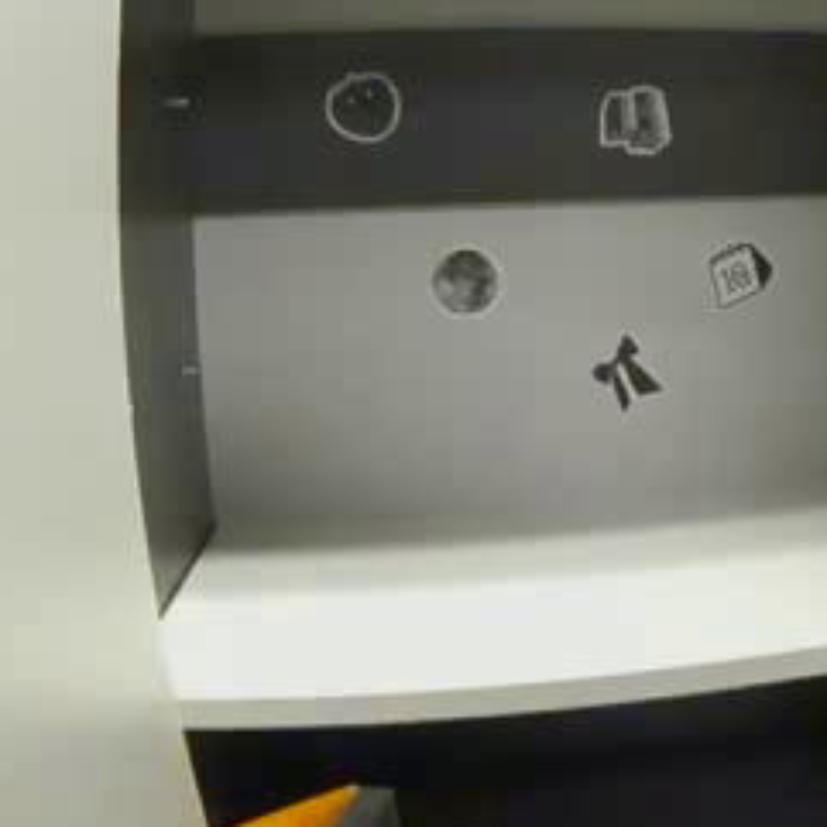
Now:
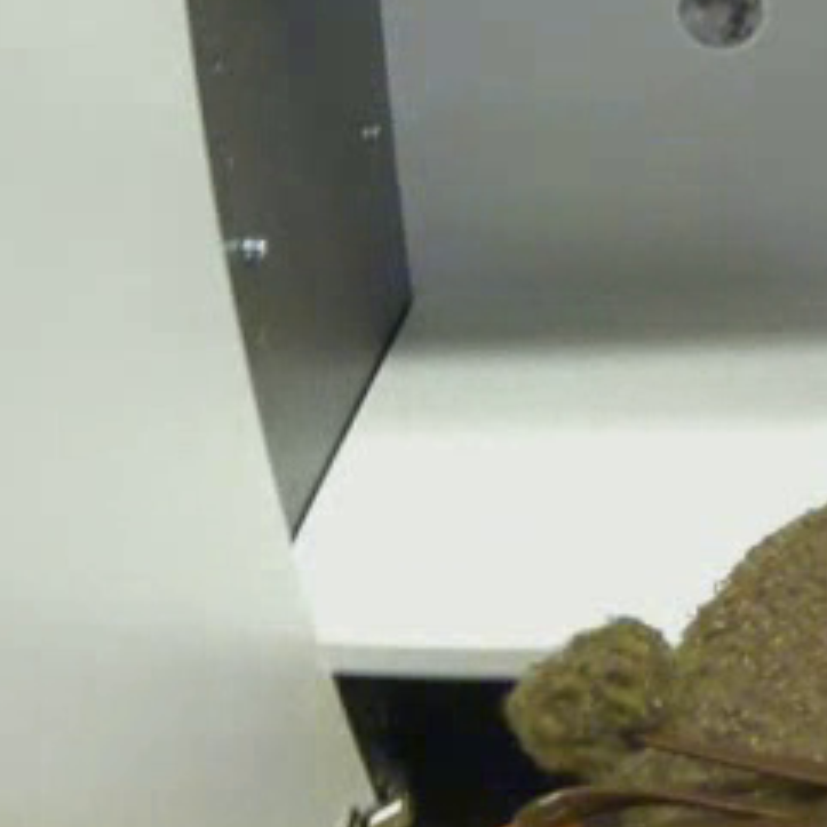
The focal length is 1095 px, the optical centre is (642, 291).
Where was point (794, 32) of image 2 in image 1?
[523, 300]
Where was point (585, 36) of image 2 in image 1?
[357, 306]
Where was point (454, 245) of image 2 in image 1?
[248, 481]
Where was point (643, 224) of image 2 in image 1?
[404, 458]
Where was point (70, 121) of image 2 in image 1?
[63, 251]
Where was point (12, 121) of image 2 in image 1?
[42, 236]
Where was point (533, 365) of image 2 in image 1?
[321, 558]
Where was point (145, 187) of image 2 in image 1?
[90, 315]
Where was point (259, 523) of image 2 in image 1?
[135, 591]
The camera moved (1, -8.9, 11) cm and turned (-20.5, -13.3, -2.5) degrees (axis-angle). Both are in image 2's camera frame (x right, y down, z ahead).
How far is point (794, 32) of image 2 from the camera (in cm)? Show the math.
Match in image 1: (523, 300)
Lens distortion: too large to triangulate
Estimated depth ~ 51.0 cm
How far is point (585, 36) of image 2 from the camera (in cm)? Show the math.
Match in image 1: (357, 306)
Lens distortion: too large to triangulate
Estimated depth ~ 51.1 cm
